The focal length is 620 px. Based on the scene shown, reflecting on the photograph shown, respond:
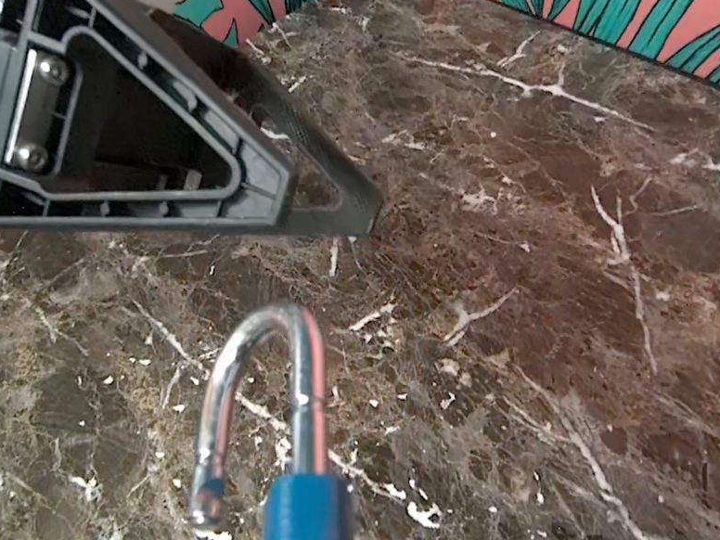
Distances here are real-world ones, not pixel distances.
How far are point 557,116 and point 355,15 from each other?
30.0 cm

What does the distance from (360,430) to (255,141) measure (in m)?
0.315

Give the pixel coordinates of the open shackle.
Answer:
(277, 315)

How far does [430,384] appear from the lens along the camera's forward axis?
0.447 m

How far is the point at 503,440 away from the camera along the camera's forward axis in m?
0.417

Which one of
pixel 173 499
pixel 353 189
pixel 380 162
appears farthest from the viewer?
pixel 380 162

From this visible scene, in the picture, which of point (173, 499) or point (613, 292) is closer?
point (173, 499)

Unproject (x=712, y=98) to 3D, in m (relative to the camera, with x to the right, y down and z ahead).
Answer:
(0.315, -0.145, 0.595)

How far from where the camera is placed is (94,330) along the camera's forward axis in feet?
1.674

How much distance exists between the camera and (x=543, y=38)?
688mm

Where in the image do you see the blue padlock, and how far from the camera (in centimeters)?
(305, 526), 8.7 centimeters

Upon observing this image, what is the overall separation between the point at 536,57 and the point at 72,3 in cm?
59.5

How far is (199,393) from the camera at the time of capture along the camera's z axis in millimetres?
462

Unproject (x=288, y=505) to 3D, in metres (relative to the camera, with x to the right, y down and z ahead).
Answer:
(-0.011, 0.032, 0.090)

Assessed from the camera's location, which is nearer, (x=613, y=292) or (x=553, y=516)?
(x=553, y=516)

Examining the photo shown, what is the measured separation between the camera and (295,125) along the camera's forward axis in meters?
0.216

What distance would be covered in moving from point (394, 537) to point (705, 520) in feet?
0.576

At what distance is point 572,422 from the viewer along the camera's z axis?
0.420 m

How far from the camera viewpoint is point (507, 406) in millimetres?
430
